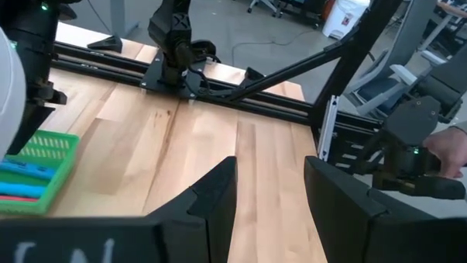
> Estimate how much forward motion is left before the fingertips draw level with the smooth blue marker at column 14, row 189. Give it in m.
The smooth blue marker at column 14, row 189 is 0.185 m ahead.
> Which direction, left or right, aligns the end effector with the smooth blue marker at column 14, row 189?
From what I can see, left.
